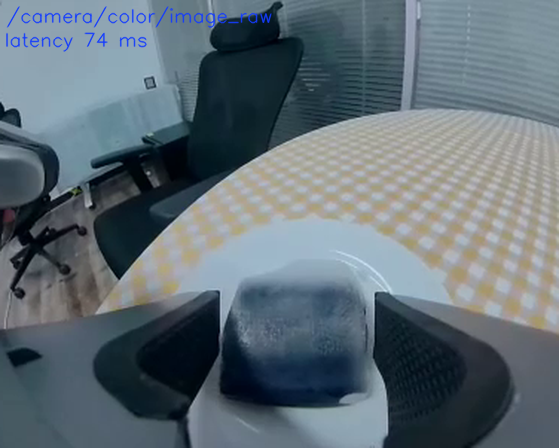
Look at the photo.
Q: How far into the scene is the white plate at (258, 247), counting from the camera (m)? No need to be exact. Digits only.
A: 0.16
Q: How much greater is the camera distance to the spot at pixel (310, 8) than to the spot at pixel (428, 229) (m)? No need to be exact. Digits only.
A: 0.46
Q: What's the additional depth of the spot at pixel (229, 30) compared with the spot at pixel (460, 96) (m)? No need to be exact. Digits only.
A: 0.17
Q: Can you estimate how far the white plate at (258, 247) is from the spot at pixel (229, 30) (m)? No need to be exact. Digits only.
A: 0.91
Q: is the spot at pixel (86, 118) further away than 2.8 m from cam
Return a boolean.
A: False
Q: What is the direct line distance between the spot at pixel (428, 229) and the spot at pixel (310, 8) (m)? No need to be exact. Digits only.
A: 0.94
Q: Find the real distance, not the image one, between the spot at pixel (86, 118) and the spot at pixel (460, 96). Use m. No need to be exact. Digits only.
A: 2.11
